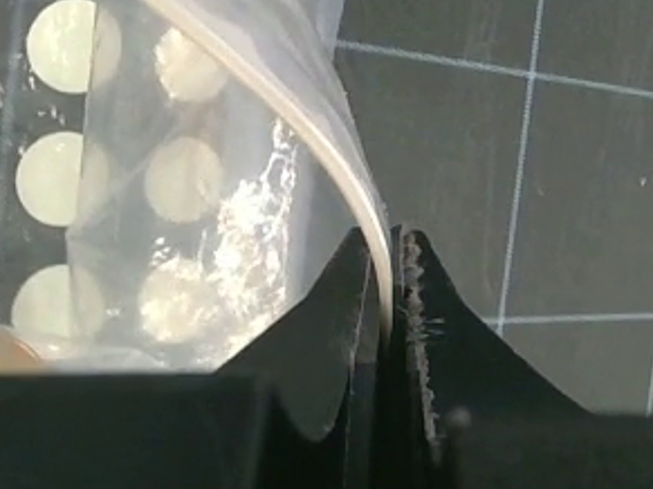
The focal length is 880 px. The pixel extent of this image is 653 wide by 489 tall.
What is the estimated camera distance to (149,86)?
29.2 cm

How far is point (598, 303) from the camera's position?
1.357 ft

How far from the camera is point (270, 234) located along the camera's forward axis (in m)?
0.308

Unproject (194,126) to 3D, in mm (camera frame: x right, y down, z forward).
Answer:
(-44, -40, 297)

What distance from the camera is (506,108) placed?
368 millimetres

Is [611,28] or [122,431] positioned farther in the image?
[611,28]

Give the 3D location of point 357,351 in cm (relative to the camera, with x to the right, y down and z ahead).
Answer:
(0.3, 1.1, 9.2)

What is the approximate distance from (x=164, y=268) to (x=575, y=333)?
0.670 feet

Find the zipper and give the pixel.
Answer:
(333,146)

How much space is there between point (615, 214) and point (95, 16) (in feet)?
0.831

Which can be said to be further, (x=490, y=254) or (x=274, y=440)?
(x=490, y=254)

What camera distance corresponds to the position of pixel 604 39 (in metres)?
0.387

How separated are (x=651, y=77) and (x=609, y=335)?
12.6 cm

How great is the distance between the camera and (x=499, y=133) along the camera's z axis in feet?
1.210

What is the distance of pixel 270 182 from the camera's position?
12.00 inches

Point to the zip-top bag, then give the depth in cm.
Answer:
(19,122), 28.5 cm

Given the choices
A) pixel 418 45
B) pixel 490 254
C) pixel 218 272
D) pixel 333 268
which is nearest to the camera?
pixel 333 268

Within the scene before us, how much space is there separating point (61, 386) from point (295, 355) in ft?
0.183

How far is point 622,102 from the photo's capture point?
0.399m
